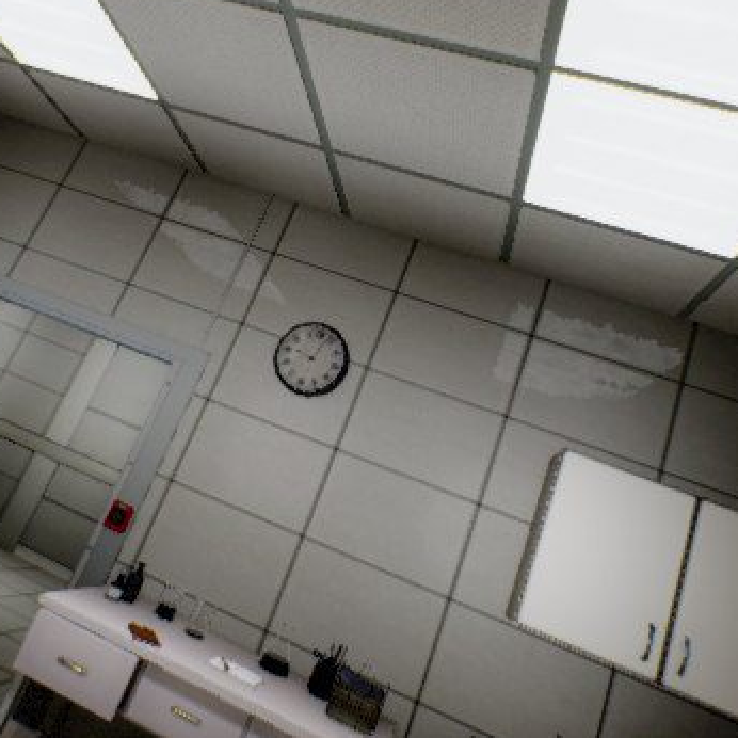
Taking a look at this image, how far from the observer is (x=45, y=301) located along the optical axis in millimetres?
4248

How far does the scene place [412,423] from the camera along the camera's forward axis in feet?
12.7

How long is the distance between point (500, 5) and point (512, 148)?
808 millimetres

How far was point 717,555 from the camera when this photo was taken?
10.4ft

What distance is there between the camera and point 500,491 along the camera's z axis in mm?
3742

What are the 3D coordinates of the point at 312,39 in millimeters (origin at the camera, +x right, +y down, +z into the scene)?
(-230, -1330, 2582)

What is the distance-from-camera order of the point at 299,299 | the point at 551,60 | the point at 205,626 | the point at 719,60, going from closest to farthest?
the point at 719,60, the point at 551,60, the point at 205,626, the point at 299,299

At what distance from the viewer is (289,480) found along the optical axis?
386 centimetres

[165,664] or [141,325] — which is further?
[141,325]

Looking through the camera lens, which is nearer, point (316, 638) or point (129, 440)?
point (316, 638)

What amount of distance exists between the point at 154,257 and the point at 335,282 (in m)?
1.20

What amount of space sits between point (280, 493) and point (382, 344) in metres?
1.01

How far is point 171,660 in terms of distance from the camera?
2.99 meters

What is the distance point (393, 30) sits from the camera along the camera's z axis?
239 cm

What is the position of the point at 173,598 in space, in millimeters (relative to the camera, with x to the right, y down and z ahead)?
(-1046, 1185, 3780)

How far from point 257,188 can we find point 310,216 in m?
0.41

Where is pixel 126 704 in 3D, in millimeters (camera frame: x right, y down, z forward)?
(-1020, 1374, 3027)

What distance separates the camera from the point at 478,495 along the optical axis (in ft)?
12.3

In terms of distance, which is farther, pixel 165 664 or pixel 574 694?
pixel 574 694

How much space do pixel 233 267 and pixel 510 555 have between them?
7.49 feet

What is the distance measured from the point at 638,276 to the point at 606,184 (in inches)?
33.7

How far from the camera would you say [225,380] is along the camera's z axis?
4.03 m

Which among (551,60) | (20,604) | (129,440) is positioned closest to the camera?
(551,60)
